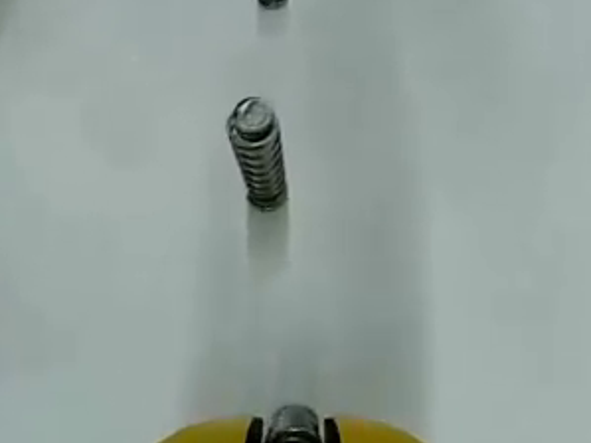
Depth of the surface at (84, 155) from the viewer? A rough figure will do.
The depth is 7 in.
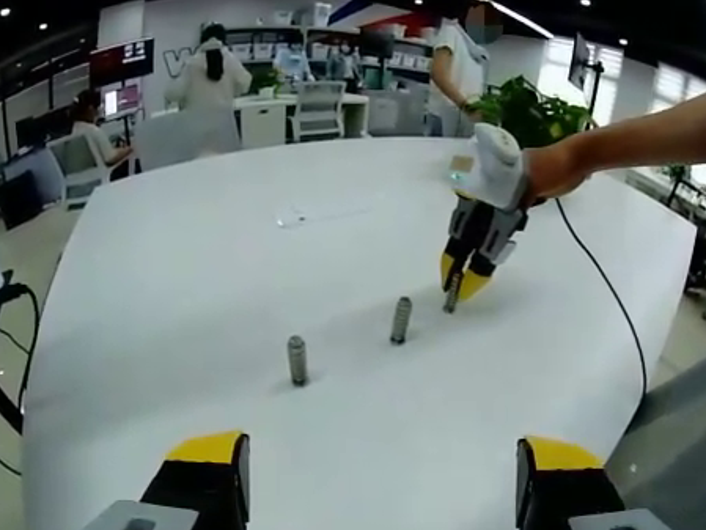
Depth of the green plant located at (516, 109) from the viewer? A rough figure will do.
The depth is 28 in.
